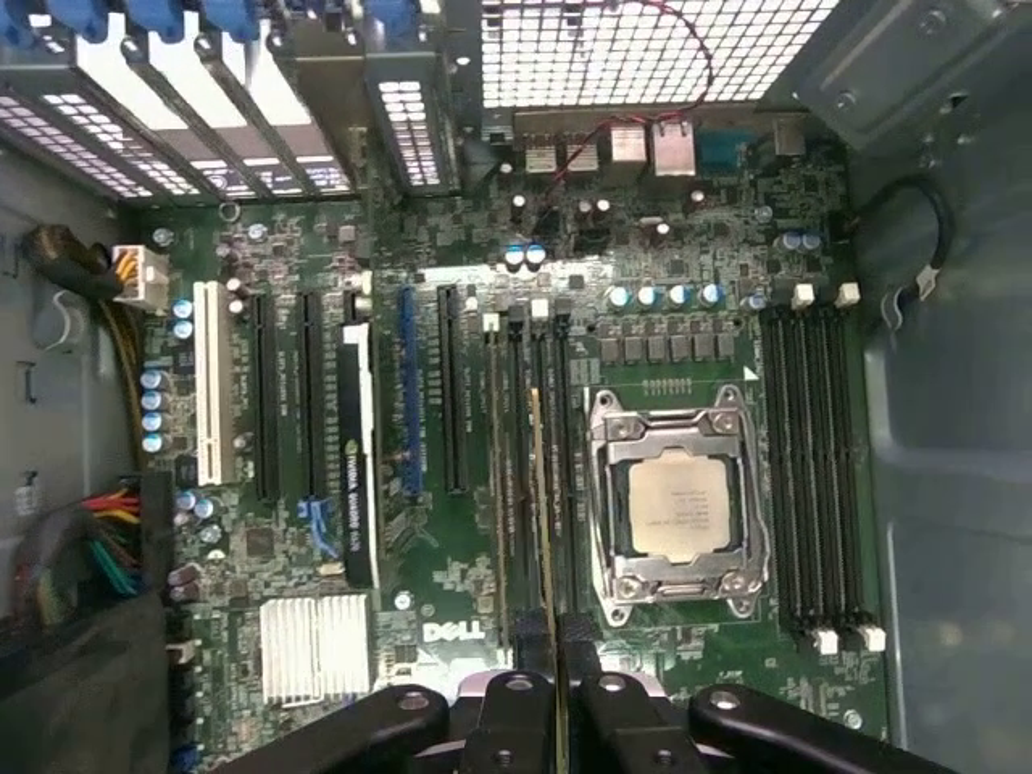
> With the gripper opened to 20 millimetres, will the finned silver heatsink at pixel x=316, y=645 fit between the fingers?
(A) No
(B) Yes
A
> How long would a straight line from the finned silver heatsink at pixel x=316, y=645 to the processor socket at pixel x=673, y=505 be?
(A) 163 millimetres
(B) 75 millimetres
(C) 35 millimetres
A
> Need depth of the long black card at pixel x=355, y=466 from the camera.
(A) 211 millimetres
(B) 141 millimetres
A
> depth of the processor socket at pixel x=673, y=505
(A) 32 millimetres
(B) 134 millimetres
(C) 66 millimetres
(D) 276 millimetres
D
